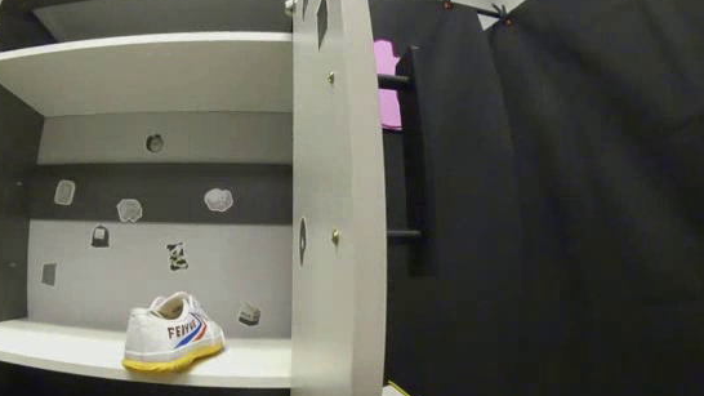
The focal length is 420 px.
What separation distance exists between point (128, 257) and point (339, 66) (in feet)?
2.035

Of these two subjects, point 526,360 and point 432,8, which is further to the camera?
point 432,8

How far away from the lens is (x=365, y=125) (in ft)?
0.589

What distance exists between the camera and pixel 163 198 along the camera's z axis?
68.4cm

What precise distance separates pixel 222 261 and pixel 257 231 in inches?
3.39

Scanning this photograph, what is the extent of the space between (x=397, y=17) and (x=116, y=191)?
89.4 cm

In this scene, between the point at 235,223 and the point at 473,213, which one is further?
the point at 473,213

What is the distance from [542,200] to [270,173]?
0.647 metres

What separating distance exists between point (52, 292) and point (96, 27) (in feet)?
1.874

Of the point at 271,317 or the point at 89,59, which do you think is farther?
the point at 271,317

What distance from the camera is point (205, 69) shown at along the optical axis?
0.561m

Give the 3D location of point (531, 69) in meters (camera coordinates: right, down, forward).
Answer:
(0.503, -0.394, 1.005)

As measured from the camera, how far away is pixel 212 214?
698mm

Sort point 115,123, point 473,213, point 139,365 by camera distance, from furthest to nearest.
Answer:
point 473,213 > point 115,123 > point 139,365

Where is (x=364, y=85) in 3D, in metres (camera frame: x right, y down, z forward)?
(0.007, -0.059, 0.185)

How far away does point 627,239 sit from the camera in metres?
0.698

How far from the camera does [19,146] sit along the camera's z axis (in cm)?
55.5

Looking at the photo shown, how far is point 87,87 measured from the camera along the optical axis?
1.810 feet

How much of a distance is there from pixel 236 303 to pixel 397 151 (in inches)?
20.73

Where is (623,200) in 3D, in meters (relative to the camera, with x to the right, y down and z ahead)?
(0.566, -0.003, 0.722)

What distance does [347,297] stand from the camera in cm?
17.3

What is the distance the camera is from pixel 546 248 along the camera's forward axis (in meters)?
0.893

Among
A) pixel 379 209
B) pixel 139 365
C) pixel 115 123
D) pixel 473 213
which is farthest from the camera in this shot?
pixel 473 213
